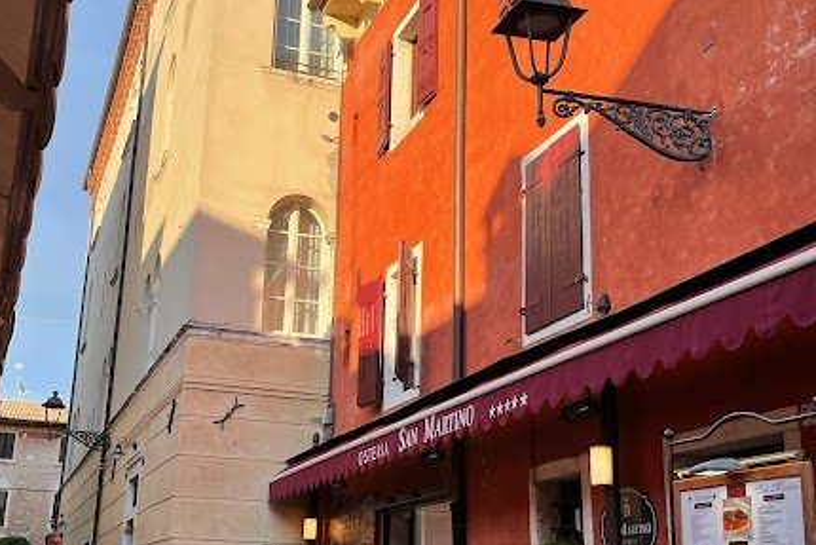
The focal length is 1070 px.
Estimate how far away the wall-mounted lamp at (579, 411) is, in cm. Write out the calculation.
Endpoints: (560, 419), (598, 403)
True size ~ 29.5 cm
Apparent size = sqrt((598 - 560)**2 + (419 - 403)**2) = 41 px
Depth = focal length * true size / apparent size = 1070 * 29.5 / 41 = 769.9 cm
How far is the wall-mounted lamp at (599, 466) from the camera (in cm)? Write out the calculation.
Endpoints: (601, 445), (601, 487)
True size ~ 28.5 cm
Apparent size = 487 - 445 = 42 px
Depth = focal length * true size / apparent size = 1070 * 28.5 / 42 = 726.1 cm
